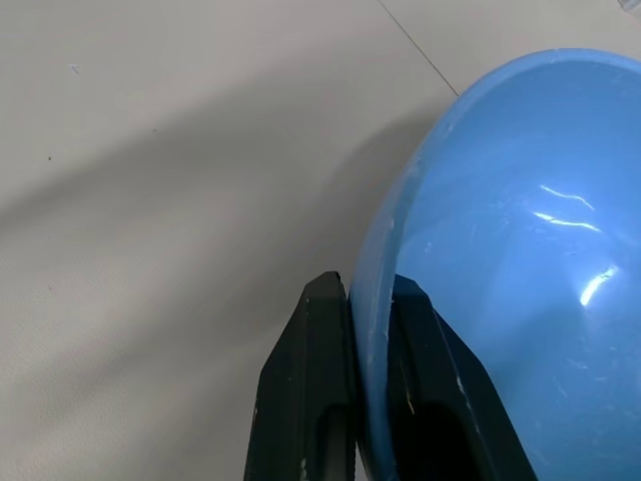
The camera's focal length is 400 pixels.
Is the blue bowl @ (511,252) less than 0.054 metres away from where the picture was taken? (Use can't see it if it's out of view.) nope
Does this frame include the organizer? nope
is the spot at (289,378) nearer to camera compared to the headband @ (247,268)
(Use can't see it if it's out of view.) can't see it
